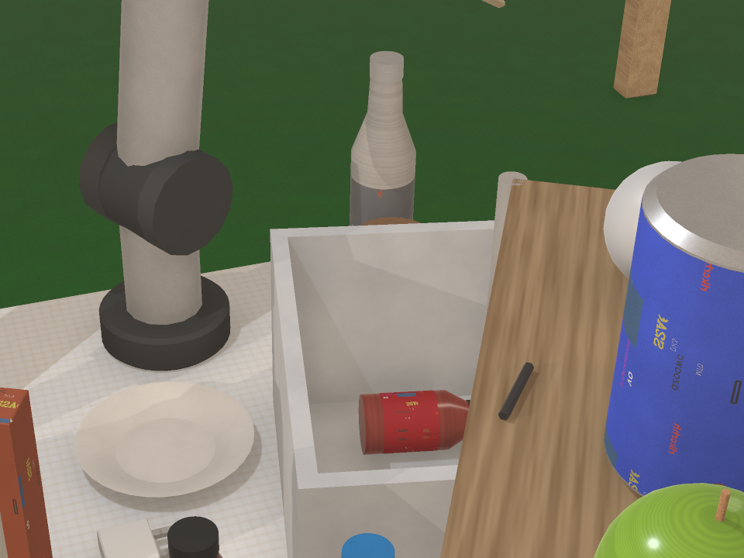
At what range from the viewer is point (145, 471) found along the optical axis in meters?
1.052

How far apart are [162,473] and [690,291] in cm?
70.2

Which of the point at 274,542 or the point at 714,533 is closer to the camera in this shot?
the point at 714,533

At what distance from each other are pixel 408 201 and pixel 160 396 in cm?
29.6

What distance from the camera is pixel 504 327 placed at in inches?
22.03

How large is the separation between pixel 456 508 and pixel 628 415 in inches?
2.69

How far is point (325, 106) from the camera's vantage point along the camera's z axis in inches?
129.33

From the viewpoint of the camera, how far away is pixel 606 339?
0.555 metres

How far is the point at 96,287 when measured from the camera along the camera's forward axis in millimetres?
2596

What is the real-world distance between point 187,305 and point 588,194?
58.1 centimetres

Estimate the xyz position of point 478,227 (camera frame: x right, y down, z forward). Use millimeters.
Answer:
(84, -41, 1056)

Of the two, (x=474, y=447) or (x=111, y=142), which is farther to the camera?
(x=111, y=142)

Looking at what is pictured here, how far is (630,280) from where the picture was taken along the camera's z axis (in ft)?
1.482

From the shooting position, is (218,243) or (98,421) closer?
(98,421)

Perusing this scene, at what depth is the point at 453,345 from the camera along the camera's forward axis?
111.4 cm

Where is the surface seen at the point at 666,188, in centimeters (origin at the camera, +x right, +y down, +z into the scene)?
(9.6, -3.0, 43.7)

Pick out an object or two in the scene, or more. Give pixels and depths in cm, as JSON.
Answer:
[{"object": "plate", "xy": [163, 439], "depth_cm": 108.6}]

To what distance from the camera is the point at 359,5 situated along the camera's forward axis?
3842mm
